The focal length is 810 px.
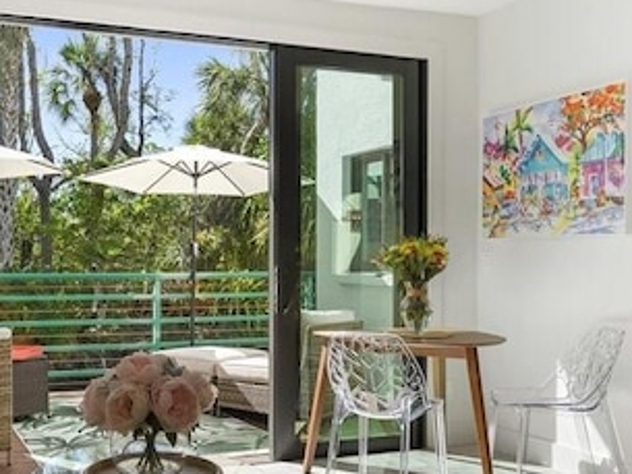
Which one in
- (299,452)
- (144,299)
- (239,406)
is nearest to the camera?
(299,452)

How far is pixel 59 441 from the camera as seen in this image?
4865mm

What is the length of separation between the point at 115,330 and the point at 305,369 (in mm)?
3161

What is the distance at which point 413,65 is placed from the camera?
487 cm

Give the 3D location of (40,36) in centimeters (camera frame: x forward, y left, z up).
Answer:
(731, 254, 186)

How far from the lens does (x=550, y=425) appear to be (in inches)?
177

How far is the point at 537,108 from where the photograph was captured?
14.9ft

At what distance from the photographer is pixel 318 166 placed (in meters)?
4.56

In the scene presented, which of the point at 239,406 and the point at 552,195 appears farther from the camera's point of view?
the point at 239,406

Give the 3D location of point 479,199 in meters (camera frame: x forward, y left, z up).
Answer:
(4.99, -0.93, 0.21)

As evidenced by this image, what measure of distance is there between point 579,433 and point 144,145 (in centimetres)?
509

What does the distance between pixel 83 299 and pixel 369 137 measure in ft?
10.8

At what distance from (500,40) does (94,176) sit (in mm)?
3130

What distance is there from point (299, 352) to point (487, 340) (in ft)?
3.46

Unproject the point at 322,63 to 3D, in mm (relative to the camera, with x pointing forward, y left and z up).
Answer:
(4572, -18, 947)

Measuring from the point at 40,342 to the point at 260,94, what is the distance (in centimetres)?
315

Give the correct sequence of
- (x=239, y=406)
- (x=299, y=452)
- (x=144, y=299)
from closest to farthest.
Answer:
(x=299, y=452) < (x=239, y=406) < (x=144, y=299)

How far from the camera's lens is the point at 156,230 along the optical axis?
7608 mm

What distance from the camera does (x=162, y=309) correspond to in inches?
286

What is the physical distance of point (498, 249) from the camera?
4845 mm

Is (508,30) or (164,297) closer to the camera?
(508,30)

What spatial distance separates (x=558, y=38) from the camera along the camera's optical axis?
4.51 meters

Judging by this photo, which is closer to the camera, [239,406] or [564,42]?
[564,42]
